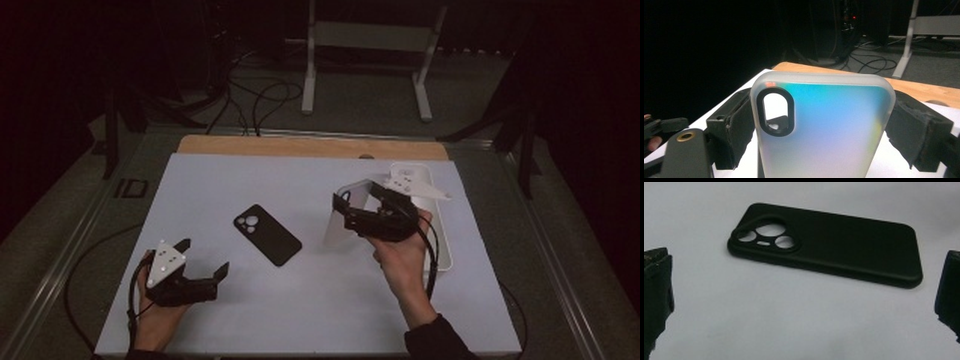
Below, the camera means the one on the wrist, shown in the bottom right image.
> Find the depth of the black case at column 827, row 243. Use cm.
About 24.0 cm.
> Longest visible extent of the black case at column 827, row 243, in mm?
About 160 mm.
